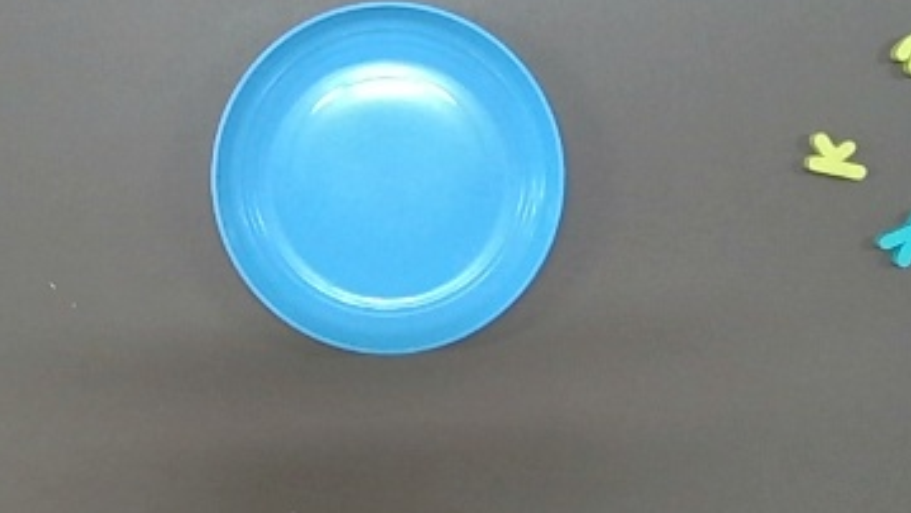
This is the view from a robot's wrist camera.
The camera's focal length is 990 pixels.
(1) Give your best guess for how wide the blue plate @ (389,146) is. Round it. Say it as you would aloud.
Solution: Eight inches.
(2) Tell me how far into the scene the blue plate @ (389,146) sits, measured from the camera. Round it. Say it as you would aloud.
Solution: Twenty-two inches.
